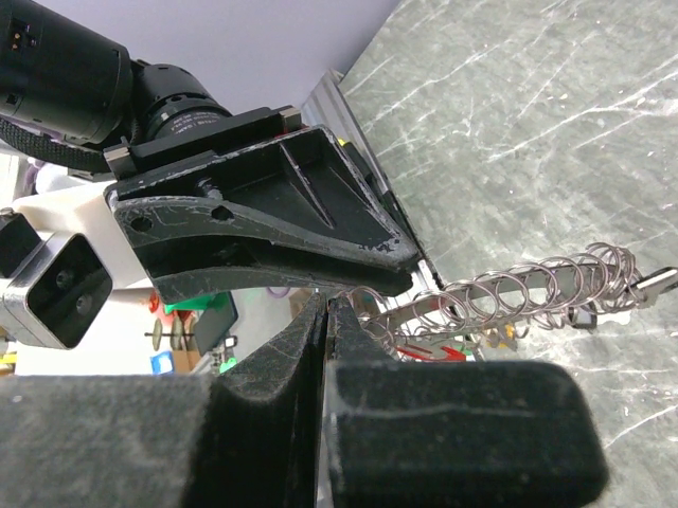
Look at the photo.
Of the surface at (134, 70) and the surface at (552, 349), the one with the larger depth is the surface at (552, 349).
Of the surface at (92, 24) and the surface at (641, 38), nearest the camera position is the surface at (641, 38).
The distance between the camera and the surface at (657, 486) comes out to 0.310 meters.
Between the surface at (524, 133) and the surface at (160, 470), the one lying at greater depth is the surface at (524, 133).
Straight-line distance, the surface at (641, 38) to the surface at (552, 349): 0.287 meters.
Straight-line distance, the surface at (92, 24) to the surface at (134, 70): 0.395 meters.
